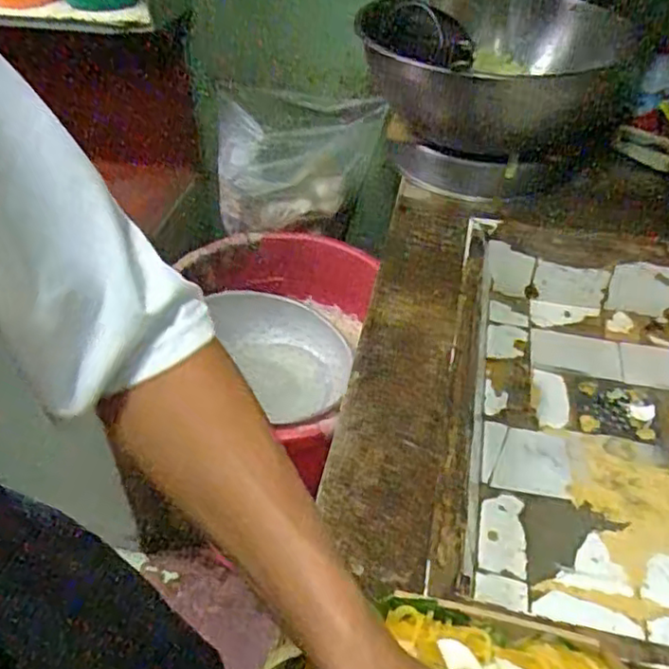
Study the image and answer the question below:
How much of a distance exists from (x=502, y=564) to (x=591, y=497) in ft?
0.475

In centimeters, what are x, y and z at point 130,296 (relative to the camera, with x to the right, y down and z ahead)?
(-9.8, -1.9, 31.2)

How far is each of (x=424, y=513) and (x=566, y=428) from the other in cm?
29.4

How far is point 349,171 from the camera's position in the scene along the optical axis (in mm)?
1198

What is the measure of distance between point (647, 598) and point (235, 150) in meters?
1.006

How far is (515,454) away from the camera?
793 millimetres

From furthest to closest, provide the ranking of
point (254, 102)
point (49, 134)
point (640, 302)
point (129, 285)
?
1. point (254, 102)
2. point (640, 302)
3. point (129, 285)
4. point (49, 134)

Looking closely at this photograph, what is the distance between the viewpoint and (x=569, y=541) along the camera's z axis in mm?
703

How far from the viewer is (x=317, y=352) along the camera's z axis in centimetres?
125.1

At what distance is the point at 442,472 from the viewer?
0.643 m

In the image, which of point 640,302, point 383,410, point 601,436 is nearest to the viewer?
point 383,410

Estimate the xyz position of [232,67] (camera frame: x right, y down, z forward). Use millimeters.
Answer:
(-185, -484, 1175)

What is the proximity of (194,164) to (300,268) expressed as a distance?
29.6 centimetres

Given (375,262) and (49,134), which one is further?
(375,262)

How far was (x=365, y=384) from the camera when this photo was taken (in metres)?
0.733

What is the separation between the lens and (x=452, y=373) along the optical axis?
0.739 m

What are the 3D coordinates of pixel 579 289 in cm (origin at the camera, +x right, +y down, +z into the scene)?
(36.5, -6.7, 96.6)

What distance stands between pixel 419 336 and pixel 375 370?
0.258 ft

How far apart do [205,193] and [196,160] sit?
0.068 metres

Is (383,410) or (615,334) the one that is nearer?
(383,410)

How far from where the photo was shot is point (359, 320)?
129.4 centimetres

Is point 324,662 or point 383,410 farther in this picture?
point 383,410

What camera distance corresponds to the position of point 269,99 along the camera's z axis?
1182mm
